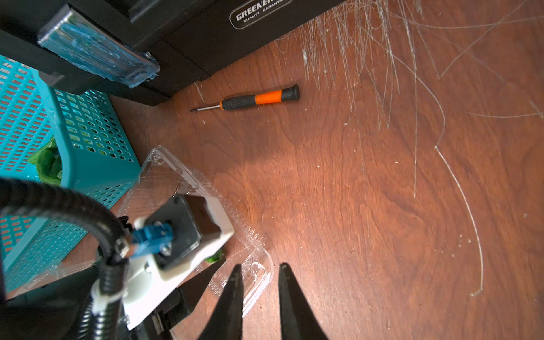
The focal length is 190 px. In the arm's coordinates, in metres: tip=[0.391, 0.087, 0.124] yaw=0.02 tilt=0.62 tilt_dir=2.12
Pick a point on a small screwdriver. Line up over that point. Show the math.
Small screwdriver: at (256, 101)
Going straight down, the gripper lands at: (303, 227)
Offset right in the picture ≈ -0.050 m
Offset up in the picture ≈ 0.128 m
Picture right, in the arm's axes = (cos(yaw), sin(yaw)) = (cos(0.02), sin(0.02)) = (1.000, 0.020)
Picture up, in the arm's axes = (-sin(yaw), cos(yaw)) = (-0.020, 1.000)
Move = offset right * picture right + offset up * picture up = -0.050 * (1.000, 0.020) + 0.128 * (-0.020, 1.000) = (-0.053, 0.127) m
Target = tip + move = (0.391, 0.087) + (-0.053, 0.127) = (0.338, 0.214) m
Distance to move = sqrt((-0.053)^2 + 0.127^2) = 0.138 m
Already lined up (within 0.02 m)? 0.138 >= 0.02, so no
